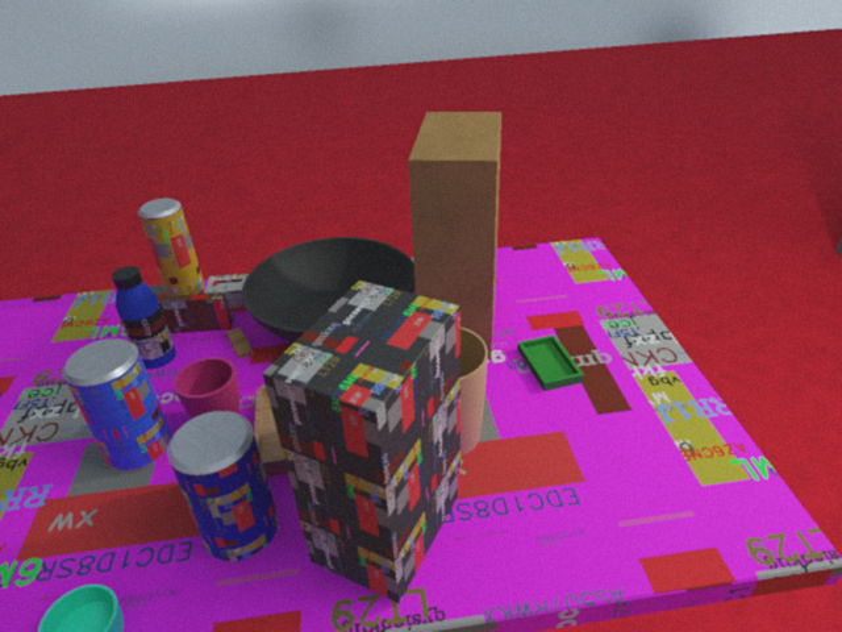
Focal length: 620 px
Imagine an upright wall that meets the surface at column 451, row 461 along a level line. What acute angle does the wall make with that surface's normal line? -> About 90 deg.
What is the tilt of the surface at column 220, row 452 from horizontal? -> About 1 deg.
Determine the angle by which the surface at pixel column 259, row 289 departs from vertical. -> About 30 deg.
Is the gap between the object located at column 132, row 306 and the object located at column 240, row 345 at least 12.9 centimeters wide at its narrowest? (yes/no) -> No.
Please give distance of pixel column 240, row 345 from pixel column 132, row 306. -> About 13.1 centimeters.
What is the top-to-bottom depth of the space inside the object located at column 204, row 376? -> About 6.3 centimeters.
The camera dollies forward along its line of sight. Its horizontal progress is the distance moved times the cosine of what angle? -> About 36 deg.
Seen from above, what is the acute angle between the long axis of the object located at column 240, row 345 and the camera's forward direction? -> About 28 deg.
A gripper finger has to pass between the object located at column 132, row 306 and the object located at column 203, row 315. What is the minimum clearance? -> About 2.3 centimeters.
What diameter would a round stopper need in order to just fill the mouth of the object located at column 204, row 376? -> About 5.5 centimeters.
